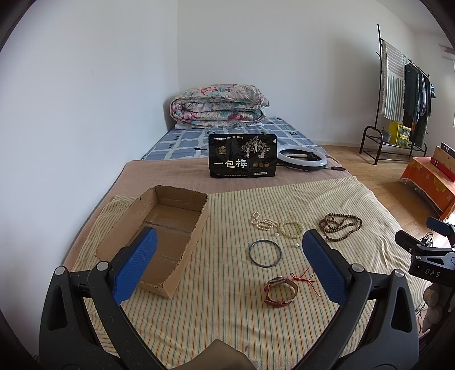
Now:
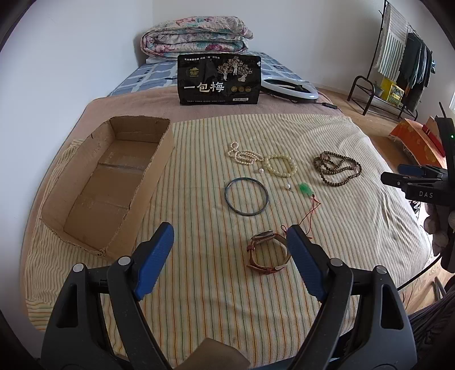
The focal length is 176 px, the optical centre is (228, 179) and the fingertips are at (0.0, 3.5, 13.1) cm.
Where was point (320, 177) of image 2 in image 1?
[324, 235]
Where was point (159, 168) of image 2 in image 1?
[199, 231]
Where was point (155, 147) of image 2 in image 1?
[198, 216]
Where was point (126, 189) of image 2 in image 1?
[171, 245]
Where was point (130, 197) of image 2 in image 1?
[181, 252]
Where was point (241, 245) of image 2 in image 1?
[260, 287]
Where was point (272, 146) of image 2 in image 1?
[286, 213]
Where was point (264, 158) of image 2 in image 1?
[279, 224]
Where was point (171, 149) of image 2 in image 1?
[206, 216]
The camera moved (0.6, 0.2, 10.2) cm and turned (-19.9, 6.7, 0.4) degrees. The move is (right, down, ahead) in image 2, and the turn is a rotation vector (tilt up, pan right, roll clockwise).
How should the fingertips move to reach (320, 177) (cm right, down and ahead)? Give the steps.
Match in image 1: (324, 235)
Lens distortion: too large to triangulate
Depth ~ 31.3 cm
Right of the camera ~ 18.3 cm
Down from the camera ~ -0.4 cm
Offset = (right, down, depth) - fingertips = (18.3, -0.4, 31.3) - (0.0, 3.5, 13.1) = (18.3, -3.9, 18.2) cm
Between the fingers? no
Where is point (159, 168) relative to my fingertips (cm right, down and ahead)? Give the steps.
Match in image 1: (199, 231)
Lens distortion: too large to triangulate
Depth ~ 27.4 cm
Right of the camera ~ -11.4 cm
Down from the camera ~ -1.9 cm
Offset = (right, down, depth) - fingertips = (-11.4, -1.9, 27.4) - (0.0, 3.5, 13.1) = (-11.4, -5.4, 14.3) cm
Between the fingers? no
